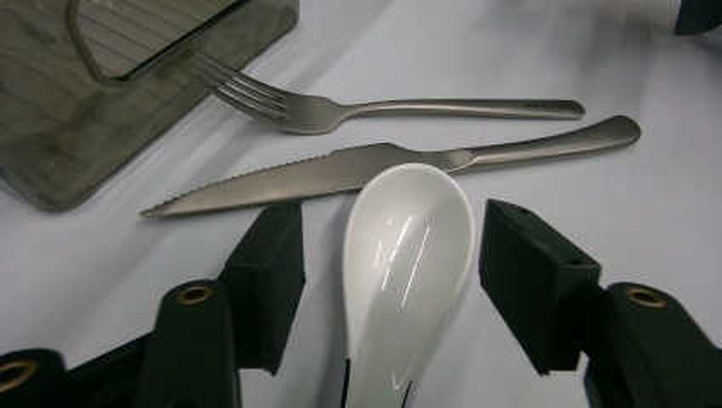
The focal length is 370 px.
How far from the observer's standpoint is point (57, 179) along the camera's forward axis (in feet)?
0.379

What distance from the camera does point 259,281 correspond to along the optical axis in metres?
0.071

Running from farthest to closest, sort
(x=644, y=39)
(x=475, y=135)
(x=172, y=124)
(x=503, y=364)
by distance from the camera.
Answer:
1. (x=644, y=39)
2. (x=475, y=135)
3. (x=172, y=124)
4. (x=503, y=364)

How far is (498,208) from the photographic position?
8.9 cm

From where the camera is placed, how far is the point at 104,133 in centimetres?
12.1

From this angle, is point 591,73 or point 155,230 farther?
point 591,73

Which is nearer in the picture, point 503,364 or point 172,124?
point 503,364

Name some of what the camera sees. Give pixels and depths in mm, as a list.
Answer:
- fork (383,107): 171 mm
- white ceramic spoon (409,255): 115 mm
- steel knife (341,170): 148 mm

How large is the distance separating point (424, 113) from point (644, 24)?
8.18 inches

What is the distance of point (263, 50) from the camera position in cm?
18.1

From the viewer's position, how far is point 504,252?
0.275 feet

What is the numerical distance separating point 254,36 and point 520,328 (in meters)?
0.162

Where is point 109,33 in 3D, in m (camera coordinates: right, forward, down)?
(-0.119, 0.174, -0.082)

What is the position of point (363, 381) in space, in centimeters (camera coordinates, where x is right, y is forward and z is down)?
(0.1, 11.1, 5.4)

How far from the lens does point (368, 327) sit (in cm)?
11.9

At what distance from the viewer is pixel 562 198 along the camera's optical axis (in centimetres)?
16.2

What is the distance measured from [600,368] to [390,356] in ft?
0.214

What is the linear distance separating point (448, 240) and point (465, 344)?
0.119 ft
